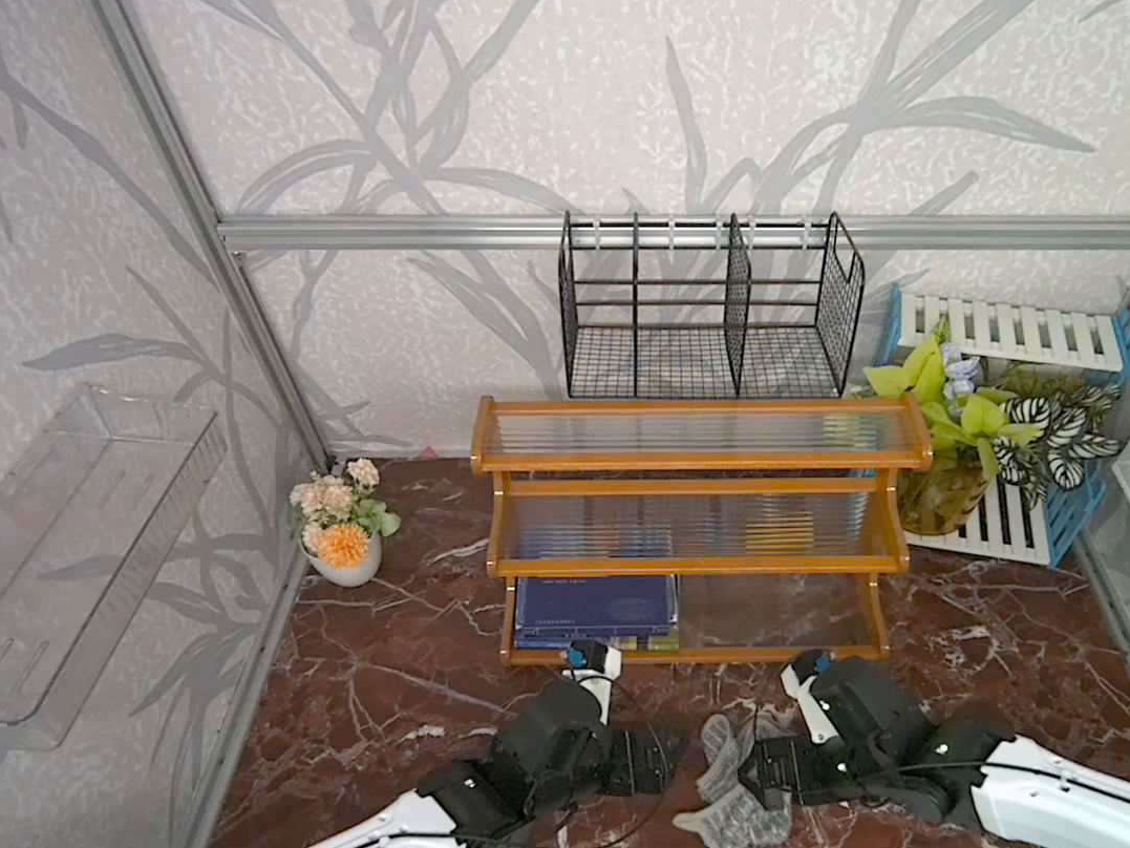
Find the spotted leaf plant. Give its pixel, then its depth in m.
(1071, 437), 0.899 m
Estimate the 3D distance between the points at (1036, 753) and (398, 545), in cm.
86.3
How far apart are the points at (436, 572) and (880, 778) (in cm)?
67.5
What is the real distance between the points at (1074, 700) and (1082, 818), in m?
0.504
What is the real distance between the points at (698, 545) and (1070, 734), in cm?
53.0
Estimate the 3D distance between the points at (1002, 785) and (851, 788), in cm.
17.2
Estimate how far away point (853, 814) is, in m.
0.876
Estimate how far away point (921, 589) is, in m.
1.077
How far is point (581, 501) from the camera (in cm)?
112.5
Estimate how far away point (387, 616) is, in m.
1.046
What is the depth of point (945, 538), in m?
1.110
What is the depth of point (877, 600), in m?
1.011
